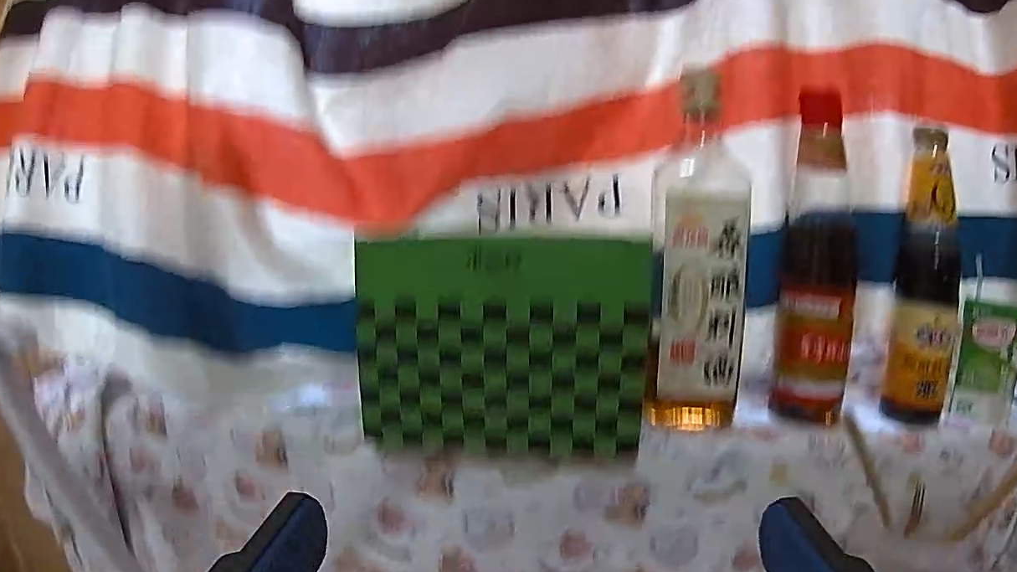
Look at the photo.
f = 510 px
Does the green checkered board stretch wider than 10 cm?
Answer: Yes
What's the distance to the green checkered board from the camera position in cm? Leave out the unit.
Answer: 29.4
